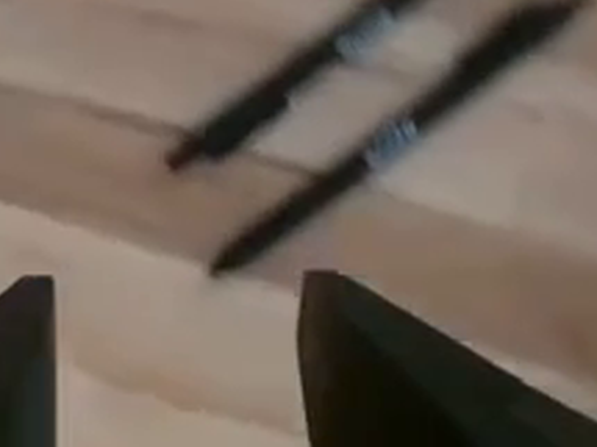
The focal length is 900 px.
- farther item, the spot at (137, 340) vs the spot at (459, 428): spot at (137, 340)
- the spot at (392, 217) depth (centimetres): 31.5
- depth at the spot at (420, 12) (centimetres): 29.2
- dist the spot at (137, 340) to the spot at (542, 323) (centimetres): 13.8
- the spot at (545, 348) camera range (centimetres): 33.8
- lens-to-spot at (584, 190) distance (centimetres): 32.0
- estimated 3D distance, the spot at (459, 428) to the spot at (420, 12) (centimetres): 23.7
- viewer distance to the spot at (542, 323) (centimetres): 33.5
